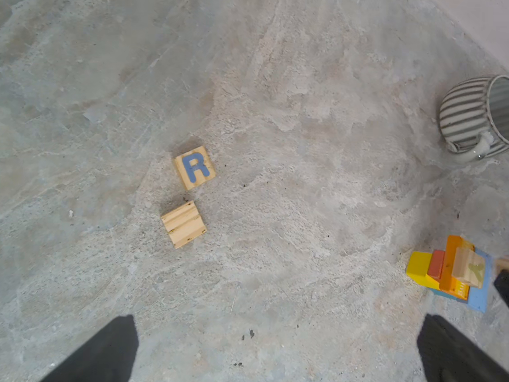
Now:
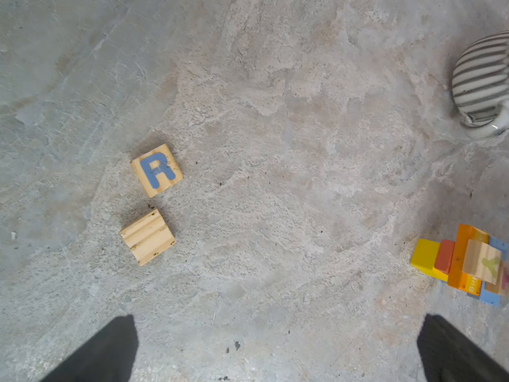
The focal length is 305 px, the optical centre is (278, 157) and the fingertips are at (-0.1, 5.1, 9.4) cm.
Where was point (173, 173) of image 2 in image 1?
[208, 171]
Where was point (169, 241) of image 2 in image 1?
[201, 229]
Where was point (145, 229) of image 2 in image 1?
[181, 217]
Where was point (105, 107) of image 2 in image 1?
[155, 113]
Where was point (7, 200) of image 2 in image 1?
[69, 182]
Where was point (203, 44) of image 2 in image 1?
[236, 68]
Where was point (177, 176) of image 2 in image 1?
[211, 174]
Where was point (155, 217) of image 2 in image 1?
[191, 207]
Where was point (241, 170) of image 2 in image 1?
[262, 175]
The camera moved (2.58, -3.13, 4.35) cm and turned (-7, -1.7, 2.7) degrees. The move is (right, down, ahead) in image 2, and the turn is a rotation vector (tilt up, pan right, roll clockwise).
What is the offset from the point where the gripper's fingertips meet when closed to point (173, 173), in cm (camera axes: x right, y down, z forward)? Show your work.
Same point in image 1: (208, 171)
Lens distortion: small
Without the rotation = (208, 171) rotated by (7, 1.7, -2.7) degrees = (217, 137)
Parallax in x = 217 - 173 = 44 px
Pixels from centre = 217 - 278 = -61 px
Depth = (focal length * move right - pixels from centre * move ahead) / parallax = (305 * 2.58 - (-61) * 4.35) / 44 = (786.9 - (-265.35)) / 44 = 1052.25 / 44 = 23.9 cm
Right of the camera = (x - centre x) * depth / focal length = (173 - 278) * 23.9 / 305 = -8.2 cm
Down from the camera = (y - centre y) * depth / focal length = (173 - 157) * 23.9 / 305 = 1.3 cm
From the fingertips = (right, down, depth) - fingertips = (-8.2, 1.3, 23.9) - (-0.1, 5.1, 9.4) = (-8.1, -3.8, 14.5) cm
Is that point where the fingertips would close? no
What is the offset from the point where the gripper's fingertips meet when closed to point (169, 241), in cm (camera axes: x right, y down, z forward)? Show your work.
Same point in image 1: (201, 229)
Lens distortion: small
Without the rotation = (201, 229) rotated by (7, 1.7, -2.7) degrees = (215, 193)
Parallax in y = 193 - 241 = -48 px
Pixels from centre = 193 - 157 = 36 px
Depth = (focal length * move down - pixels from centre * move ahead) / parallax = (305 * (-3.13) - 36 * 4.35) / (-48) = (-954.65 - 156.6) / (-48) = -1111.25 / (-48) = 23.2 cm
Right of the camera: about -8.3 cm
Down from the camera: about 5.9 cm
From the fingertips = (right, down, depth) - fingertips = (-8.3, 5.9, 23.2) - (-0.1, 5.1, 9.4) = (-8.2, 0.8, 13.8) cm
Is that point where the fingertips would close? no
